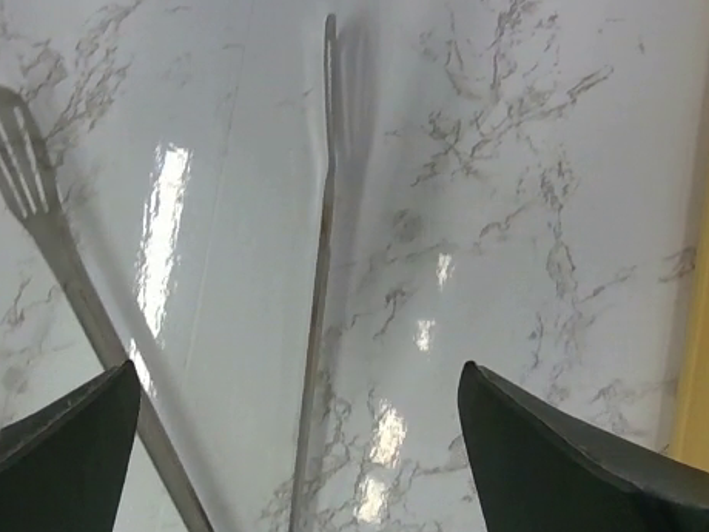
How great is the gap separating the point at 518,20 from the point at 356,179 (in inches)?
3.41

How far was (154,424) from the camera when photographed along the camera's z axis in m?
0.271

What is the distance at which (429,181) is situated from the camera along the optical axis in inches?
9.96

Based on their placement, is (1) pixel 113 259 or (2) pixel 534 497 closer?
(2) pixel 534 497

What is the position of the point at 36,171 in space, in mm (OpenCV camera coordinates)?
(-139, -41, 253)

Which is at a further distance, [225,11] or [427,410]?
[427,410]

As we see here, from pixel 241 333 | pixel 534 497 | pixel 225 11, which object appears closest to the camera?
pixel 534 497

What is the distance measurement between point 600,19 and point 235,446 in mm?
234

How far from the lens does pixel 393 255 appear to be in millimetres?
258

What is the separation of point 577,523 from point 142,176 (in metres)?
0.219

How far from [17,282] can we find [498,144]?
0.218 metres

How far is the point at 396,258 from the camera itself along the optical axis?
0.847ft

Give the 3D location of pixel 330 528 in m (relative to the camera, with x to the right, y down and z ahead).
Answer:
(-0.011, 0.124, 0.278)

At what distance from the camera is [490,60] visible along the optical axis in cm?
24.6

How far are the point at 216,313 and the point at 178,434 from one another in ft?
0.202

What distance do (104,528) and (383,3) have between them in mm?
210

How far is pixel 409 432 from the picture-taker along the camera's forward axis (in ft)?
0.887

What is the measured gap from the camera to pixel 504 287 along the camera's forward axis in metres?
0.260

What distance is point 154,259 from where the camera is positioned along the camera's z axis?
25.9 centimetres

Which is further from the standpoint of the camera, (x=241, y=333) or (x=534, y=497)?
(x=241, y=333)

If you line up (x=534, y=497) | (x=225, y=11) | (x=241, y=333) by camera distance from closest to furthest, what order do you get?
(x=534, y=497)
(x=225, y=11)
(x=241, y=333)

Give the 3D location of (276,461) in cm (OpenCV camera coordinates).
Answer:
(-3.6, 9.1, 27.3)

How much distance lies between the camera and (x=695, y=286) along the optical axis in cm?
25.8
